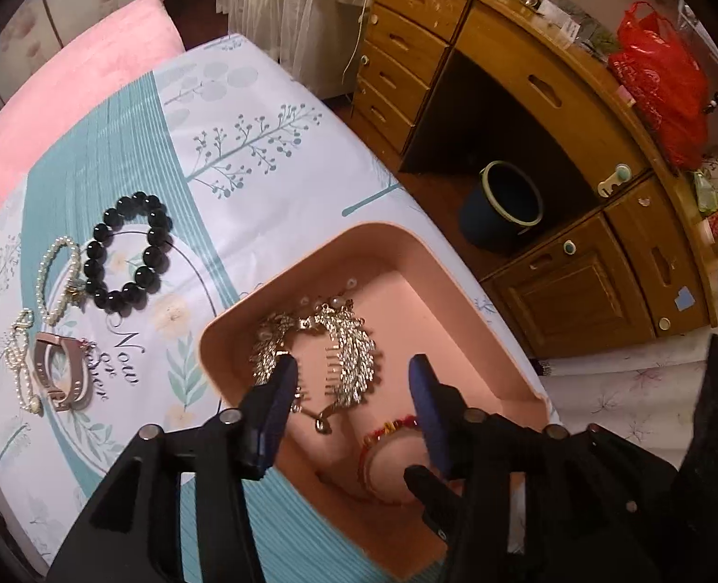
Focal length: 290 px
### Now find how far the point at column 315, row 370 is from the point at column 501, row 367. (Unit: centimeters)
Estimated: 11.2 cm.

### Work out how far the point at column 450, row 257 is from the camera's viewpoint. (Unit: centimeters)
Roughly 20.5 cm.

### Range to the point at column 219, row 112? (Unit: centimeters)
21.0 cm.

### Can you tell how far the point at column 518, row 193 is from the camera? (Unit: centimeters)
86.5 cm from the camera.

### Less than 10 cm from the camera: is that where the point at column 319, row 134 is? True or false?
False.

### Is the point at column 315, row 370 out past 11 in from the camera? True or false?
False.

